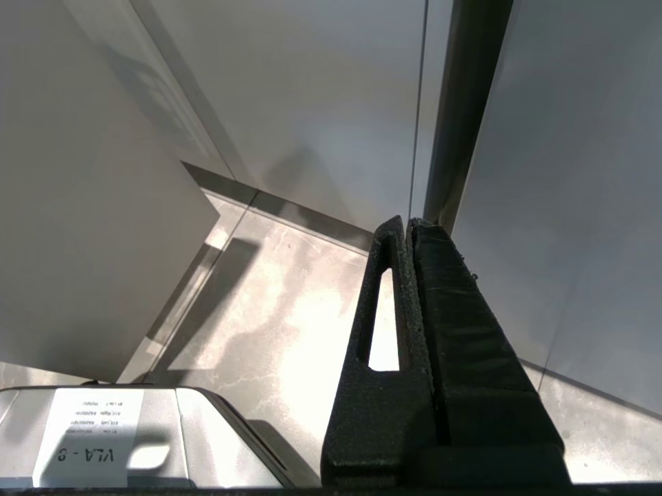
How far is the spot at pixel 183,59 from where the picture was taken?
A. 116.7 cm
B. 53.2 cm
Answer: B
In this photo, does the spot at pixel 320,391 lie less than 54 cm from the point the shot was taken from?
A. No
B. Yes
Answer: A
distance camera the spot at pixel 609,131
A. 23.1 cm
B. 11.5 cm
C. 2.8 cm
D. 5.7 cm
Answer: A
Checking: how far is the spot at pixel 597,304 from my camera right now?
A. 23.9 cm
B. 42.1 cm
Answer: B
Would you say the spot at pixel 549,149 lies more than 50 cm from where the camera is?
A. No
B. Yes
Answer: A
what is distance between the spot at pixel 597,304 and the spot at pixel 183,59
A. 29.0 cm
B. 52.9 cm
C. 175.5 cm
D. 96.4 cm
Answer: B
